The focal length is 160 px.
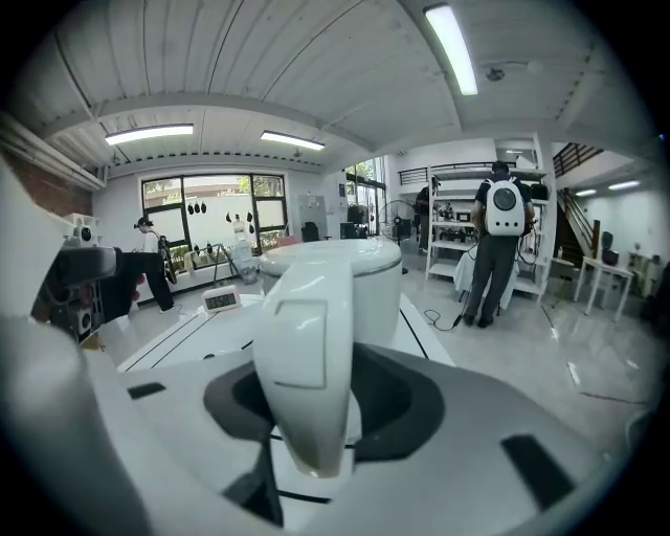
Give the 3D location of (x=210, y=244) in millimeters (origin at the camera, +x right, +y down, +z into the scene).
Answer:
(-2764, -559, 3285)

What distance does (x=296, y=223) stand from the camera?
402.9cm

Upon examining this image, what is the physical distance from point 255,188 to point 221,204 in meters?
0.958

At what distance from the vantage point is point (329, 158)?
3.818 meters

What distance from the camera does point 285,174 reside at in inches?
149.49

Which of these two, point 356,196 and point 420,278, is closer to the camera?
point 420,278

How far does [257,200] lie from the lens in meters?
3.733

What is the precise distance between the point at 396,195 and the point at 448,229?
326.6cm

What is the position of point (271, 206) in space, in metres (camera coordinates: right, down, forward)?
(-1.487, -1.656, 4.014)

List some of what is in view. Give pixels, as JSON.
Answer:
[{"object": "handle", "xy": [305, 367]}]

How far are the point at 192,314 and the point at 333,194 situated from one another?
5109 mm

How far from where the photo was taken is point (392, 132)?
2439mm

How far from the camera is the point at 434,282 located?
2.452 meters

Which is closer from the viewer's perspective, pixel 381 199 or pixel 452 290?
pixel 452 290

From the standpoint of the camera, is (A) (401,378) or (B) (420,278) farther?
(B) (420,278)

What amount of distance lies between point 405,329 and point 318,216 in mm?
4128

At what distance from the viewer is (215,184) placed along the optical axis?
3027mm

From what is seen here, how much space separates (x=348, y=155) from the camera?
11.453 feet
